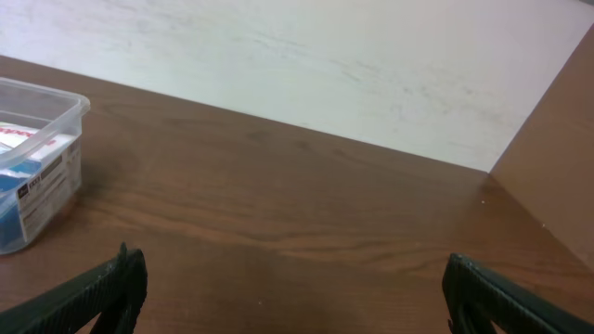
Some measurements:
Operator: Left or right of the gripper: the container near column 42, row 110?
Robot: Left, judging by the image.
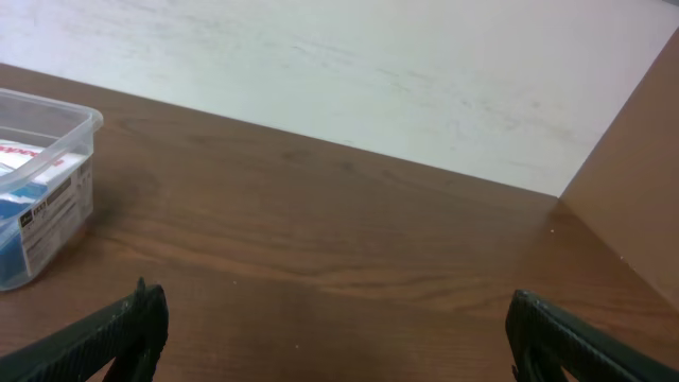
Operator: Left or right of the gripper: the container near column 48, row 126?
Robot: Left, judging by the image.
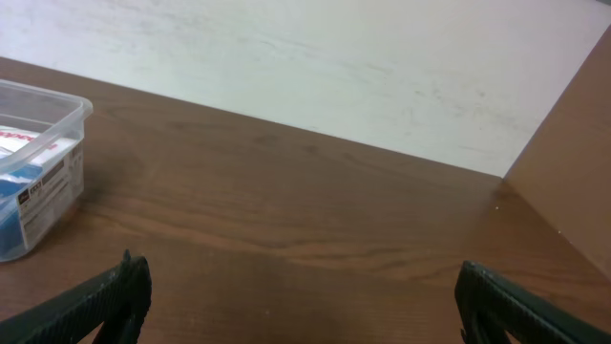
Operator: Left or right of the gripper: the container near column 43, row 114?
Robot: Left, judging by the image.
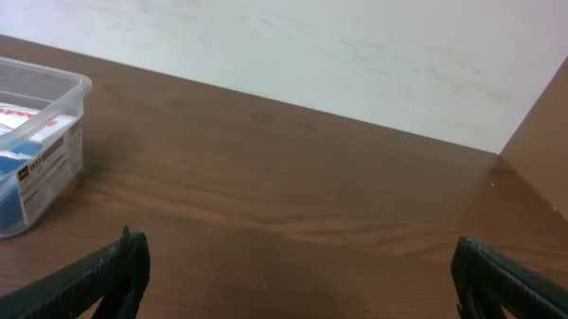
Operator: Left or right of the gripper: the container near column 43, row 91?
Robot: Left, judging by the image.
